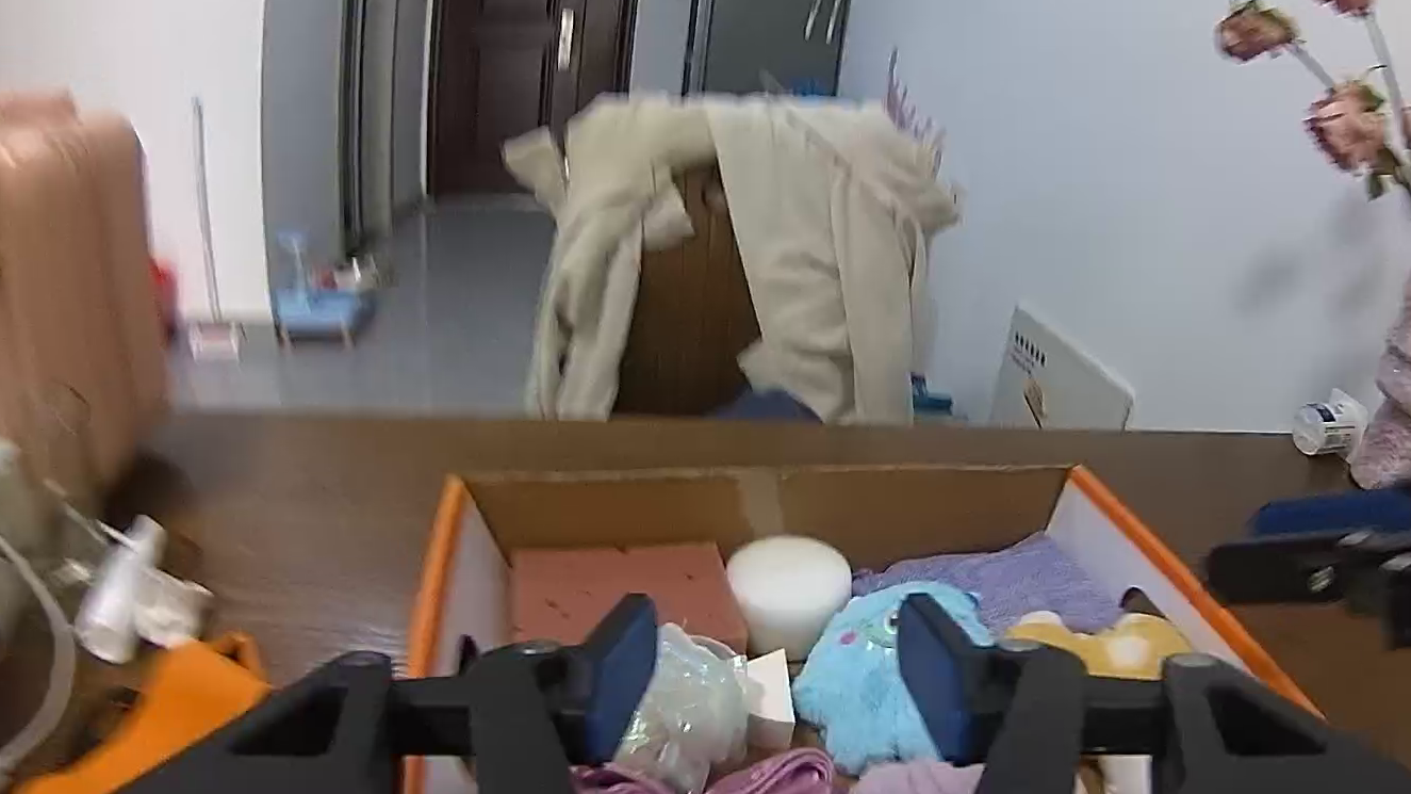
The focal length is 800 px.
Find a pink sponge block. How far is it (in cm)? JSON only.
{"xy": [560, 592], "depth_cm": 33.8}
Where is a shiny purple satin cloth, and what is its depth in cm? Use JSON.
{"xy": [791, 789], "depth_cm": 24.6}
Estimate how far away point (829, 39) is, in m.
2.718
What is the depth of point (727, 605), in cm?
34.5
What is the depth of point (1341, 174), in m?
0.729
